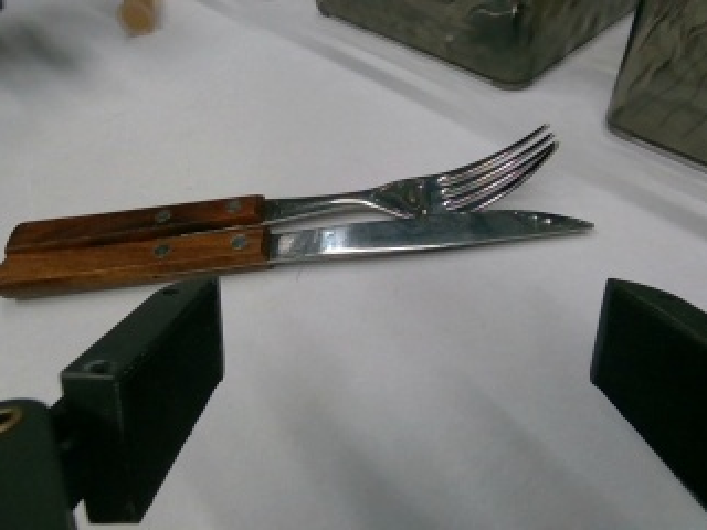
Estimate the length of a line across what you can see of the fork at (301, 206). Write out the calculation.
Physical span: about 16.4 cm
Edges: (83, 247), (541, 162)
Apparent span = sqrt((541 - 83)^2 + (247 - 162)^2) = 466 px
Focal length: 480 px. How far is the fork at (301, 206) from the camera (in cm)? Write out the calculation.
Depth = focal length * physical span / apparent span = 480 * 16.4 / 466 = 16.9 cm
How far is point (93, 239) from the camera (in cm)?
17.0
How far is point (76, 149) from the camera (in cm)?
22.8
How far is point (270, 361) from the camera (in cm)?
14.1
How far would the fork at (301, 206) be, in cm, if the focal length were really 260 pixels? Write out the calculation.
Depth = focal length * physical span / apparent span = 260 * 16.4 / 466 = 9.2 cm
